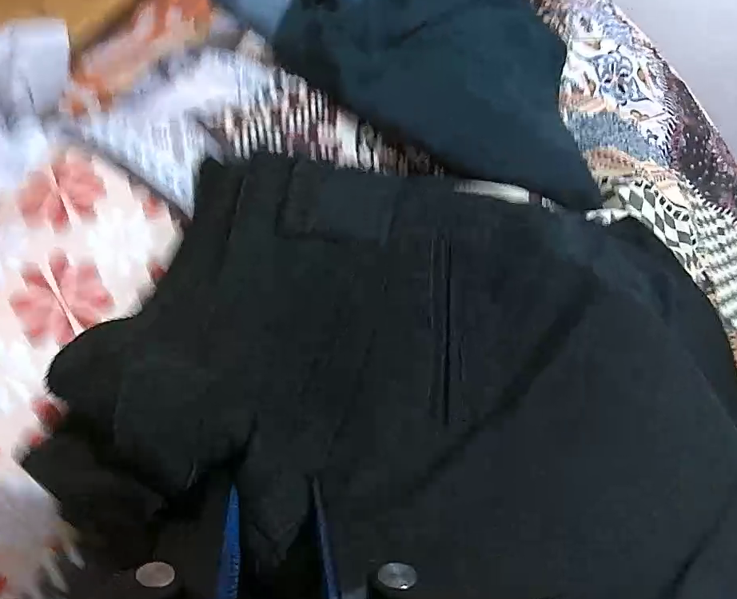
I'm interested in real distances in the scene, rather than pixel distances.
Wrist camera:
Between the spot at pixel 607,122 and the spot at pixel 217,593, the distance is 54 cm.
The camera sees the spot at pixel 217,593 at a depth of 7 cm.
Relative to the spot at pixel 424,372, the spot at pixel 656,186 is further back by 22 cm.
